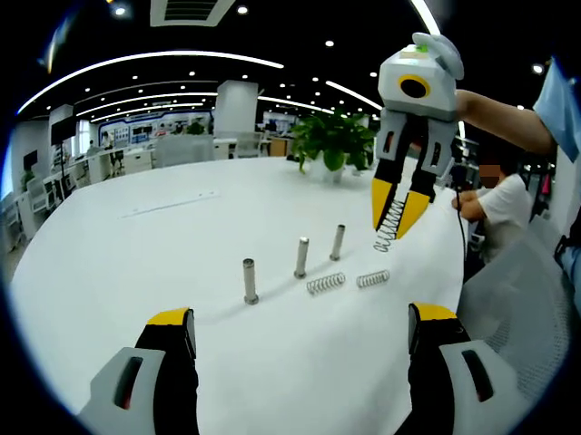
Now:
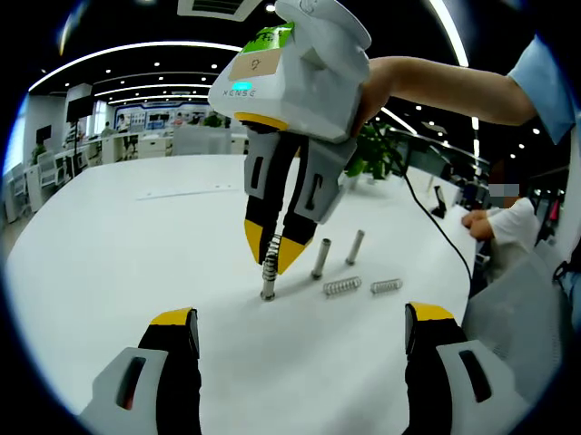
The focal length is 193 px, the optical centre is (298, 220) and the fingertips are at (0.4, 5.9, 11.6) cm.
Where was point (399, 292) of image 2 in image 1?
[387, 283]
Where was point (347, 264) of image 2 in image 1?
[330, 260]
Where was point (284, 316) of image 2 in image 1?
[270, 318]
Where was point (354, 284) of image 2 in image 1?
[338, 280]
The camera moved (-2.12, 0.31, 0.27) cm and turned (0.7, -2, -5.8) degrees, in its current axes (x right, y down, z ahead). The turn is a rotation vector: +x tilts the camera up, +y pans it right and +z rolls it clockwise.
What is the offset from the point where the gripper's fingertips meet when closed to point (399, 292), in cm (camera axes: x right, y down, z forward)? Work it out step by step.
Same point in image 1: (387, 283)
Lens distortion: too large to triangulate
Estimated depth ≈ 25.0 cm
Right of the camera ≈ 15.4 cm
Down from the camera ≈ 11.0 cm
Offset = (right, down, depth) - fingertips = (15.4, 11.0, 25.0) - (0.4, 5.9, 11.6) = (15.0, 5.1, 13.4) cm
Between the fingers? no
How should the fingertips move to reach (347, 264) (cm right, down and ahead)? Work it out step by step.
Same point in image 1: (330, 260)
Lens distortion: small
Without the rotation = (330, 260) rotated by (-0.7, 2, 5.8) degrees = (333, 266)
Shift in x = 333 - 347 = -14 px
Pixels from centre = 333 - 298 = 35 px
Depth = (focal length · move right - pixels from centre · move ahead) / shift = (193 · (-2.12) - 35 · 0.27) / (-14) = (-409.16 - 9.45) / (-14) = -418.61 / (-14) = 29.9 cm
Right of the camera ≈ 7.9 cm
Down from the camera ≈ 7.1 cm
Offset = (right, down, depth) - fingertips = (7.9, 7.1, 29.9) - (0.4, 5.9, 11.6) = (7.5, 1.2, 18.3) cm
Between the fingers? no
